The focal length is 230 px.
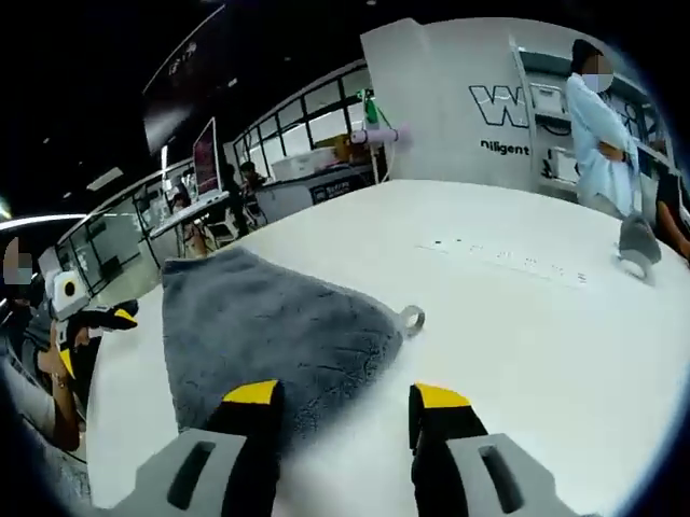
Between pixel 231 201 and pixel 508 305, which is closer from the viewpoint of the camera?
pixel 508 305

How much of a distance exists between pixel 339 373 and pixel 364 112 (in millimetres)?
2374

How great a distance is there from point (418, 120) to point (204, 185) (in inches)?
86.77

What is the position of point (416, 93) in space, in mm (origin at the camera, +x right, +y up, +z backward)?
(731, 1929, -1709)

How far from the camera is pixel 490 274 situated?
237 mm

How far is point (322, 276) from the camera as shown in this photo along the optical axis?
0.31 m

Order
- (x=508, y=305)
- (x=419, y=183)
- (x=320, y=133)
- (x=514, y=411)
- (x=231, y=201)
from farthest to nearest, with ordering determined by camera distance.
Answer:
1. (x=320, y=133)
2. (x=419, y=183)
3. (x=231, y=201)
4. (x=508, y=305)
5. (x=514, y=411)

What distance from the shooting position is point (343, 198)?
2.392ft

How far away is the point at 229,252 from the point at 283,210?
6.815 feet

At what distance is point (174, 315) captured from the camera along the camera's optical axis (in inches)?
8.28

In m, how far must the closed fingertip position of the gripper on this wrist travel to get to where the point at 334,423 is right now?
0.05

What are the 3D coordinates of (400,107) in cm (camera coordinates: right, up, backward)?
(57.5, 182.3, -187.9)

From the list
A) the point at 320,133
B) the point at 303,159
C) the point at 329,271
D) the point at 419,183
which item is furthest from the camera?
the point at 320,133

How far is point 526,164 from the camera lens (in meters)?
1.48

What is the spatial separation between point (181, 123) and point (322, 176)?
3.99 m

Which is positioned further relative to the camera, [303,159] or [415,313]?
[303,159]

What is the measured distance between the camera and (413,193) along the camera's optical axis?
66.4 cm

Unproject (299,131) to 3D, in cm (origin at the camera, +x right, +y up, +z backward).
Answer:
(-92.3, 283.5, -370.0)

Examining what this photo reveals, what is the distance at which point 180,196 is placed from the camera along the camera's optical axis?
3435 millimetres

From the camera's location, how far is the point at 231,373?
0.14 meters

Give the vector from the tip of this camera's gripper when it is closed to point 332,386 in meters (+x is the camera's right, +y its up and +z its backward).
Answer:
(-0.020, -0.014, -0.006)

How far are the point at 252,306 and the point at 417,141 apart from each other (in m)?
2.47

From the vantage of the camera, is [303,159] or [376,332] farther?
[303,159]

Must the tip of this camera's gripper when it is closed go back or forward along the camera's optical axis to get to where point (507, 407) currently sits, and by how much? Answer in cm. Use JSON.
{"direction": "back", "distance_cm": 2.1}

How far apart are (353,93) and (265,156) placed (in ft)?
9.50

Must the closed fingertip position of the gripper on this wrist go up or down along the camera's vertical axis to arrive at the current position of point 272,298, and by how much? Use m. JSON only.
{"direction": "up", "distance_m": 0.035}

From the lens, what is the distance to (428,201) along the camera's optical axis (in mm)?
550
